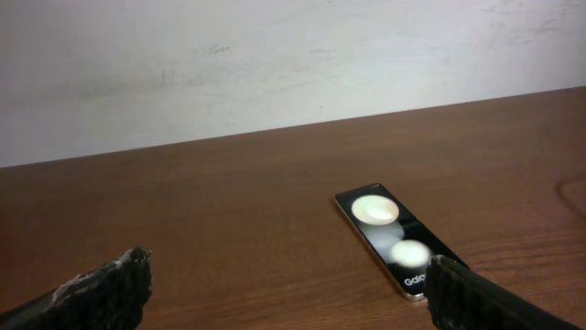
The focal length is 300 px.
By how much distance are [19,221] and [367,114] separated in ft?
2.062

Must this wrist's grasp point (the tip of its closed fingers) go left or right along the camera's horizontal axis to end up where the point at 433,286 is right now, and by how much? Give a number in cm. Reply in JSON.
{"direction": "right", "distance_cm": 4.7}

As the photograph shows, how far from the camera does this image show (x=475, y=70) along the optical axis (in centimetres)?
61.9

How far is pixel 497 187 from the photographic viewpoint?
39.1 cm

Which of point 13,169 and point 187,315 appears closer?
point 187,315

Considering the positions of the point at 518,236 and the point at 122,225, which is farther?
the point at 122,225

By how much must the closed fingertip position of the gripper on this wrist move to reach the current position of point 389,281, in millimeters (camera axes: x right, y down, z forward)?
(93, 78, 190)

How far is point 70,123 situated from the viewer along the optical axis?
57.6 cm

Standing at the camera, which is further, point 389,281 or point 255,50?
point 255,50

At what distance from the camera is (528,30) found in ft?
1.936

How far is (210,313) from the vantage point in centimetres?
27.4

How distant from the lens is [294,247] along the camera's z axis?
1.100ft

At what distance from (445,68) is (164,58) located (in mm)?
553

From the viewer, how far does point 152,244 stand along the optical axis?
1.191 ft

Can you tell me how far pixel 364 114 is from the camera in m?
0.639

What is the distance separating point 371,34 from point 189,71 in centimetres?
34.9

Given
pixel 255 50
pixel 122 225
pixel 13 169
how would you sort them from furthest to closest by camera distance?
pixel 13 169 > pixel 255 50 > pixel 122 225

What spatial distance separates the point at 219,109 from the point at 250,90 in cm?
7.4

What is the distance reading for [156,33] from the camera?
51.9 centimetres

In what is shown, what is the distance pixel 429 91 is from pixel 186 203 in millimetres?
533

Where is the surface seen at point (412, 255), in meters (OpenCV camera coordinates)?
(0.122, 0.092, 0.303)

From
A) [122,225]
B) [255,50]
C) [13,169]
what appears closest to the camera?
[122,225]

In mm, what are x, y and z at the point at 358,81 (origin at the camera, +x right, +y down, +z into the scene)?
(131, -171, 602)

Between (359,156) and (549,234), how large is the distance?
0.262 m

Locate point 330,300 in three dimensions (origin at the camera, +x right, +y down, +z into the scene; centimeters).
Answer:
(3.5, 12.4, 27.4)

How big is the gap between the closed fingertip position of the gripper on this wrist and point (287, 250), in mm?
245

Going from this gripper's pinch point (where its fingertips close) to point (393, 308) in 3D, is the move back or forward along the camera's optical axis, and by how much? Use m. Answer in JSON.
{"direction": "forward", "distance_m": 0.165}
